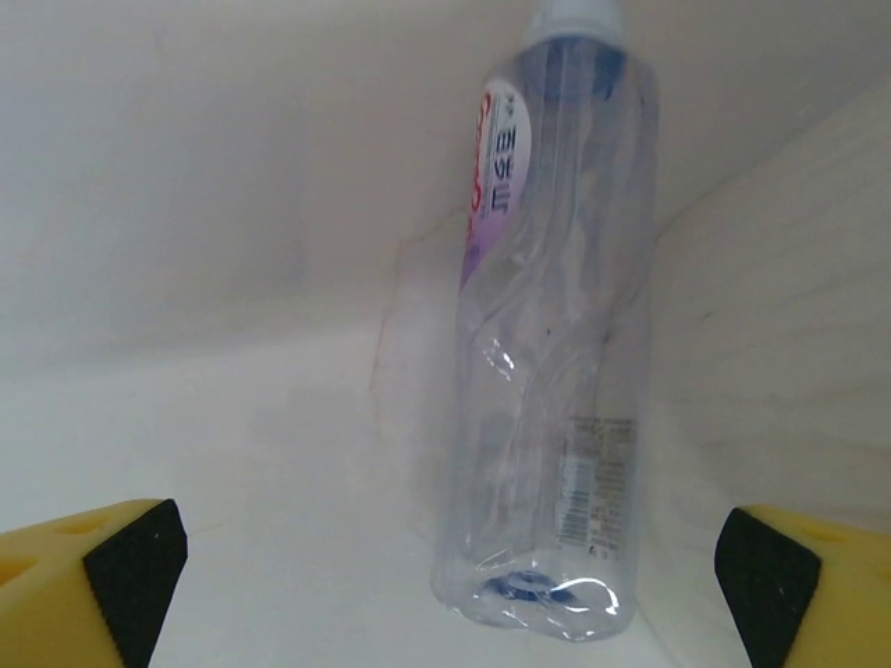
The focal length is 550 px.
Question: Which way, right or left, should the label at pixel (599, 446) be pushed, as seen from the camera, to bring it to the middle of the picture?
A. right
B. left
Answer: B

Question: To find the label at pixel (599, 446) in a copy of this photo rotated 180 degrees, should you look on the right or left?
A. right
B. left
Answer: B

